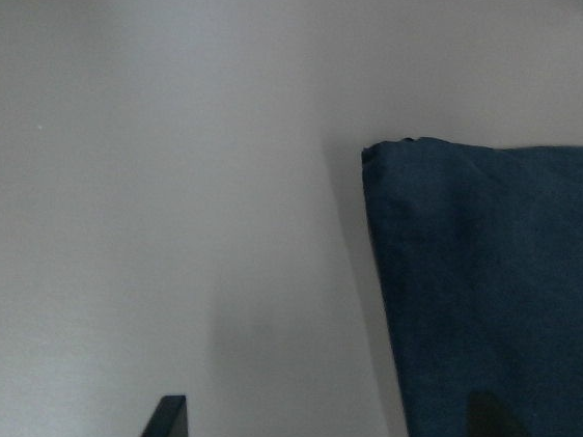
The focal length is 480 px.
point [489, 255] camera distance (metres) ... 0.269
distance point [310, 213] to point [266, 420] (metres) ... 0.107
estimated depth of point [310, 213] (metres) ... 0.262
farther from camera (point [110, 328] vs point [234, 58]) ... point [234, 58]
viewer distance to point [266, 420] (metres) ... 0.229
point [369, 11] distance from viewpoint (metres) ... 0.301
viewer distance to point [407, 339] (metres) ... 0.250
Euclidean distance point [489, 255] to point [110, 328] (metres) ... 0.203
